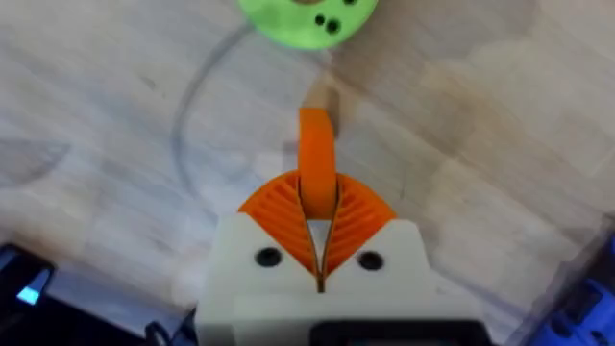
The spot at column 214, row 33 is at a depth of 9.2 in.
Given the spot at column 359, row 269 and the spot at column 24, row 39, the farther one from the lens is the spot at column 24, row 39.
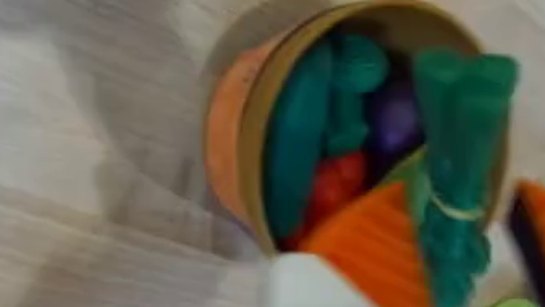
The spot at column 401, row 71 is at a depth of 12.4 in.
